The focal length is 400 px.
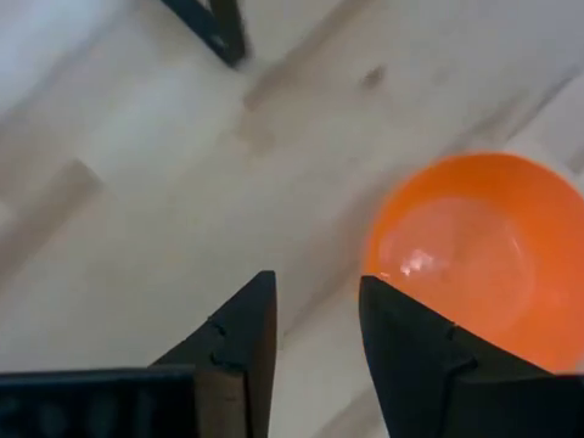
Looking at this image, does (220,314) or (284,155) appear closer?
(220,314)

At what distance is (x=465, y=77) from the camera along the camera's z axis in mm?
239

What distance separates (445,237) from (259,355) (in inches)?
7.20

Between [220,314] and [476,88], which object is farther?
[476,88]

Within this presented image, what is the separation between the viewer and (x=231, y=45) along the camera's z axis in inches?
8.66

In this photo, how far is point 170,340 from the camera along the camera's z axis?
232mm

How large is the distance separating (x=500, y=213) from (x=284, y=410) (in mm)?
168

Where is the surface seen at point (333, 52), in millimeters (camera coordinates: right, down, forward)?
(26, -101, 241)

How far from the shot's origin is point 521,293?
223mm

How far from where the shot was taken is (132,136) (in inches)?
9.40

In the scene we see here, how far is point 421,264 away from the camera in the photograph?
229 millimetres

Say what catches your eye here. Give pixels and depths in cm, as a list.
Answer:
- orange-red mini bowl (490, 254): 22.9 cm

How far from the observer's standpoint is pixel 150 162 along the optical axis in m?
0.24

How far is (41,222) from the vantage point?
23.6cm

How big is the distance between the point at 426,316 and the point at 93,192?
22.0 centimetres

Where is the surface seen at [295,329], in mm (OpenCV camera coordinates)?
(2, 65, 231)

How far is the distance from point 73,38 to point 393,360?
0.876 feet

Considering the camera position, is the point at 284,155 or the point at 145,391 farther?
the point at 284,155
